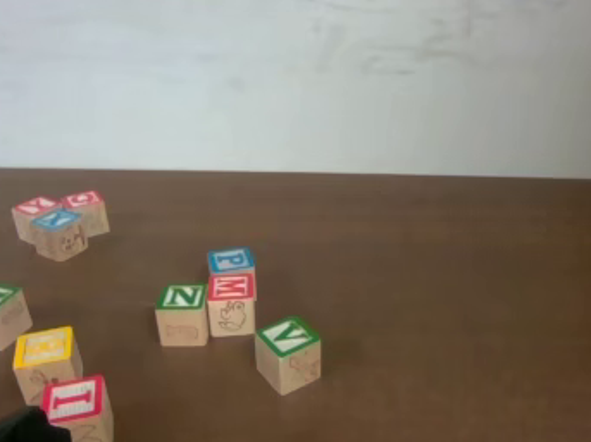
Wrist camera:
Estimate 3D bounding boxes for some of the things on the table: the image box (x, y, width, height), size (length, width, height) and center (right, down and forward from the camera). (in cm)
1. wooden letter block: [255, 316, 65, 80]; [3.0, 2.8, 3.2]; [-0.5, 8.4, 33.8] cm

